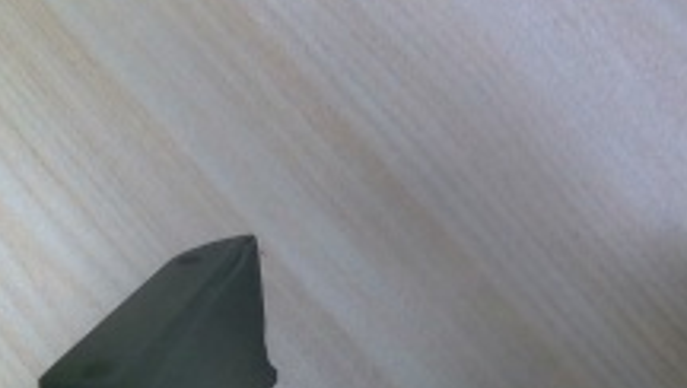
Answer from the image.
1. When you look at this picture and think about how far things are from the camera, which would you say is nearer, the surface at (x=580, y=97) or the surface at (x=90, y=205)?
surface at (x=580, y=97)
2. Give me the range from the camera to the surface at (x=20, y=125). Answer in centimetres. Leave out the unit.
15
3. What's the 3D distance the surface at (x=354, y=141) to the surface at (x=214, y=11) (centimetres)? Leave out the unit.
4
4. 7 centimeters — is the surface at (x=354, y=141) closer than that to the camera? (yes/no)
No
